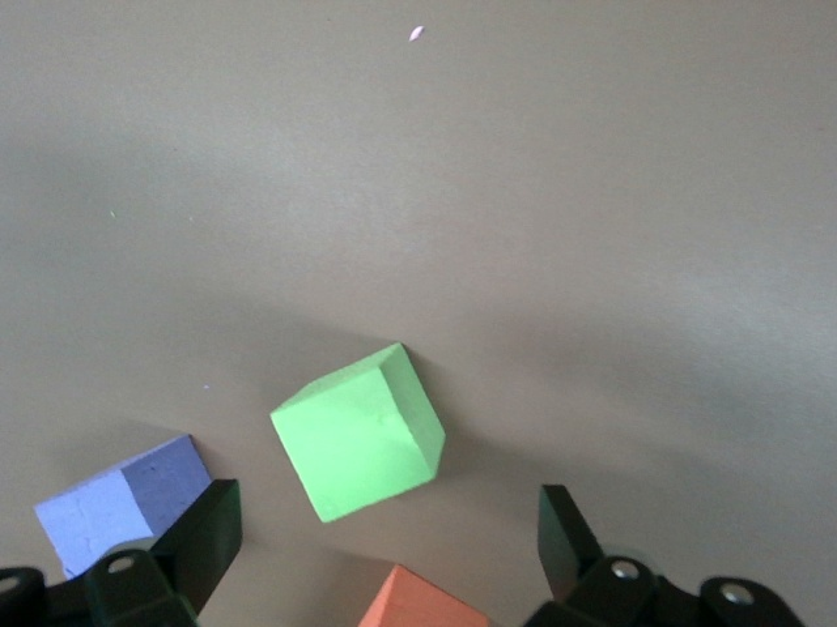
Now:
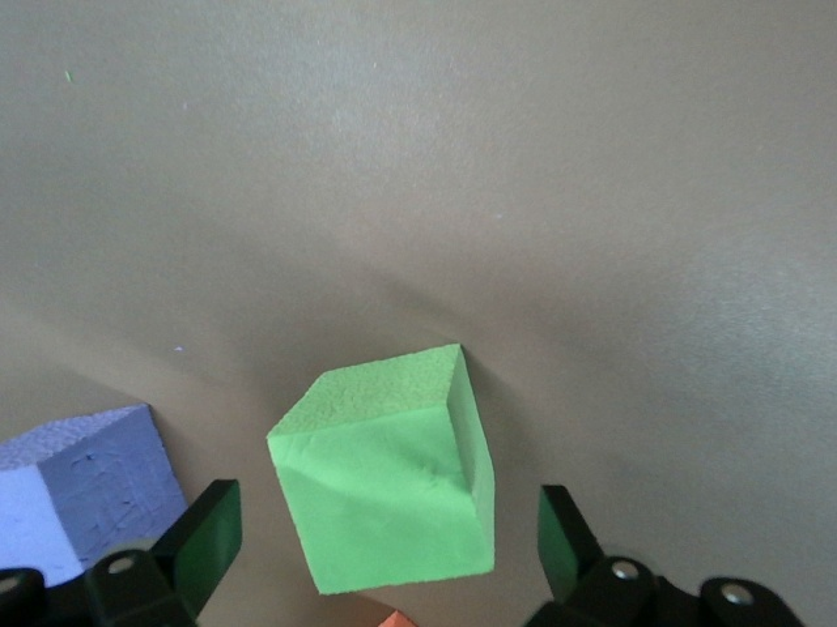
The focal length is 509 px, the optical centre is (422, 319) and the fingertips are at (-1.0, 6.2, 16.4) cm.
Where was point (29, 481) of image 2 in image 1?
[116, 482]
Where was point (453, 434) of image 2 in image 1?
[387, 386]
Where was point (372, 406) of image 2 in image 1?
[336, 383]
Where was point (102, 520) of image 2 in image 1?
[167, 512]
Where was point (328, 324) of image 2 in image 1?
[310, 348]
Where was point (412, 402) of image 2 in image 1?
[359, 373]
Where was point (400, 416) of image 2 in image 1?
[352, 381]
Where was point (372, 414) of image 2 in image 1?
[335, 385]
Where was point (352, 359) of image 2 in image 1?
[330, 369]
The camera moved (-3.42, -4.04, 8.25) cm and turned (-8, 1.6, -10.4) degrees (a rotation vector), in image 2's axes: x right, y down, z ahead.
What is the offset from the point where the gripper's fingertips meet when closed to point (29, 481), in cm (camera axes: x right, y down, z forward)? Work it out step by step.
Match in image 1: (116, 482)
Lens distortion: small
With the camera's turn undone = (116, 482) rotated by (8, -1.6, 10.4) degrees = (87, 351)
Shift in y = 351 - 481 = -130 px
Pixels from centre = 351 - 319 = 32 px
Depth = (focal length * move down - pixels from centre * move ahead) / shift = (509 * (-4.04) - 32 * 8.25) / (-130) = (-2056.36 - 264) / (-130) = -2320.36 / (-130) = 17.8 cm
Right of the camera: about -13.9 cm
Down from the camera: about 5.8 cm
Offset = (right, down, depth) - fingertips = (-13.9, 5.8, 17.8) - (-1.0, 6.2, 16.4) = (-12.9, -0.4, 1.4) cm
Between the fingers? no
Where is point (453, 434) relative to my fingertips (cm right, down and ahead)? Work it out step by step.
Match in image 1: (387, 386)
Lens distortion: small
With the camera's turn undone = (387, 386) rotated by (8, -1.6, 10.4) degrees = (368, 306)
Shift in y = 306 - 434 = -128 px
Pixels from centre = 306 - 319 = -13 px
Depth = (focal length * move down - pixels from centre * move ahead) / shift = (509 * (-4.04) - (-13) * 8.25) / (-128) = (-2056.36 - (-107.25)) / (-128) = -1949.11 / (-128) = 15.2 cm
Right of the camera = (x - centre x) * depth / focal length = (453 - 422) * 15.2 / 509 = 0.9 cm
Down from the camera = (y - centre y) * depth / focal length = (434 - 319) * 15.2 / 509 = 3.4 cm
Offset = (right, down, depth) - fingertips = (0.9, 3.4, 15.2) - (-1.0, 6.2, 16.4) = (1.9, -2.8, -1.2) cm
Between the fingers? no
